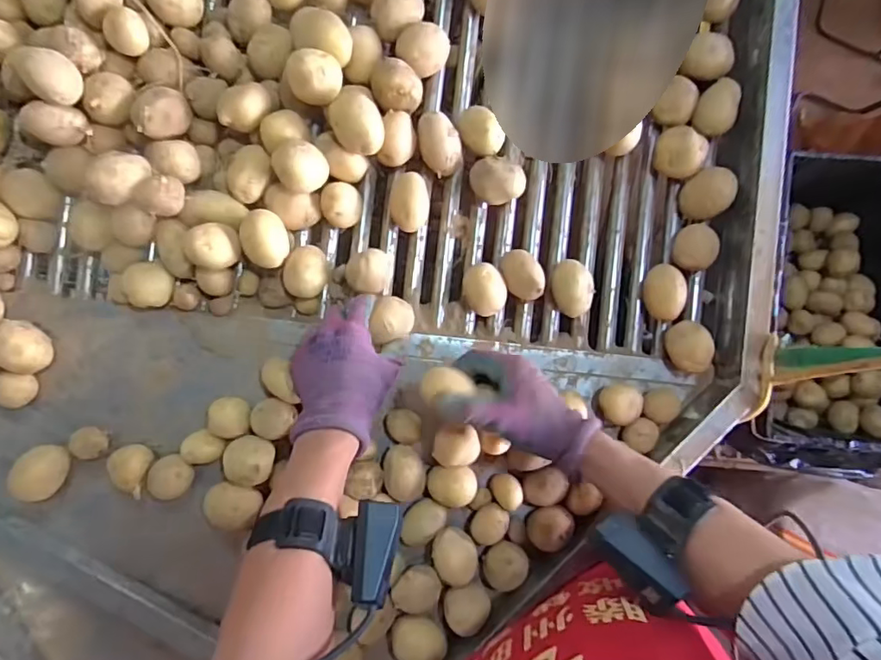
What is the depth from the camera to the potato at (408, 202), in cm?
55.8
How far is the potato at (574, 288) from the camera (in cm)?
56.2
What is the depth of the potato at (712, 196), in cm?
56.6
